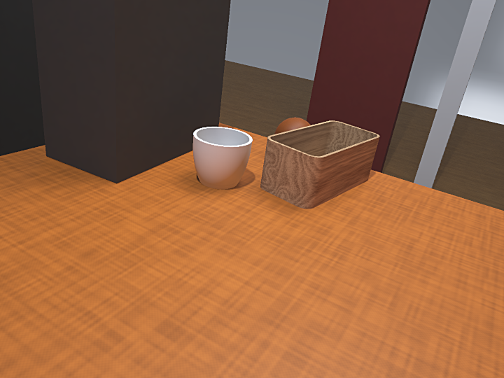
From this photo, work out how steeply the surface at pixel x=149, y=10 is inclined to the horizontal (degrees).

90°

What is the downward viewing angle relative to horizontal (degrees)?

25°

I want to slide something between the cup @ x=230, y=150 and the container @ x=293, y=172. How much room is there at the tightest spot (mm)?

16 mm

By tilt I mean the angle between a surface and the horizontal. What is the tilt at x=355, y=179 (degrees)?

90°

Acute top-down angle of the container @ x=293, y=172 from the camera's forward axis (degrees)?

38°

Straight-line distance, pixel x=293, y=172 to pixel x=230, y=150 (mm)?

69 mm

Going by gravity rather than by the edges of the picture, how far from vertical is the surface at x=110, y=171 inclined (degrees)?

0°

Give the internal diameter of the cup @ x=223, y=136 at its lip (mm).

58 mm

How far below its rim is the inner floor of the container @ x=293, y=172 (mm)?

56 mm

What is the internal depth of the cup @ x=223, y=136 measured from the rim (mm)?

48 mm

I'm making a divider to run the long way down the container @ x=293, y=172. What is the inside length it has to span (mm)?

142 mm

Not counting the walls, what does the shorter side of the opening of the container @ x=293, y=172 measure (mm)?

66 mm

